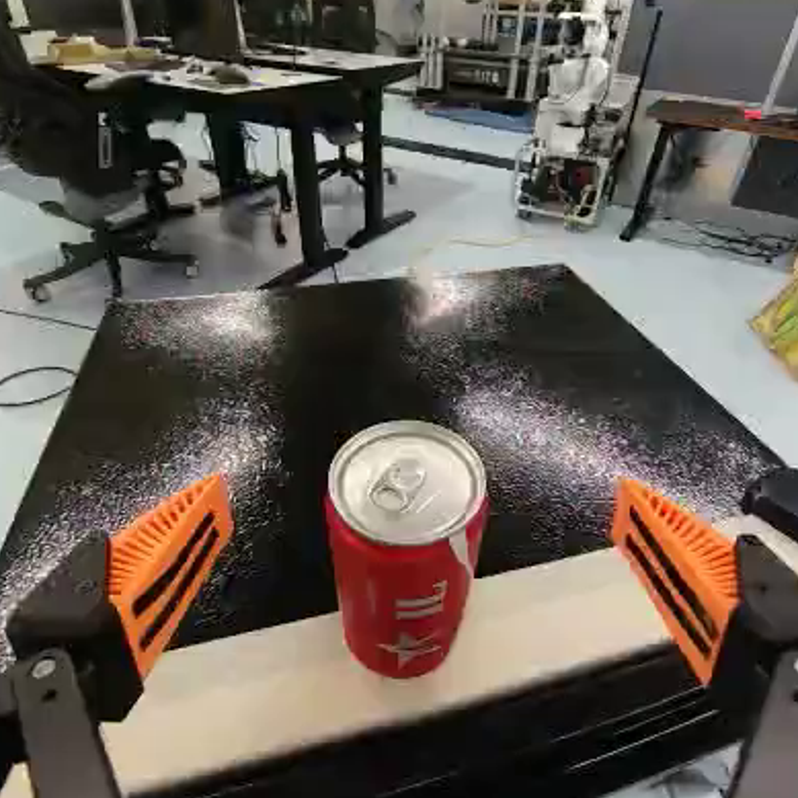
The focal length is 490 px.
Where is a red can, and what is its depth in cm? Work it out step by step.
Location: (407, 479)
Edges: (333, 548), (479, 548)
Span in pixels = 479 - 333 = 146 px
Physical span ~ 5.0 cm
Distance = focal length * physical span / span in pixels = 490 * 5.0 / 146 = 16.8 cm
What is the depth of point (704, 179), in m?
2.91
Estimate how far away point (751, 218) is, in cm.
285.8
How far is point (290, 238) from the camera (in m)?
2.59
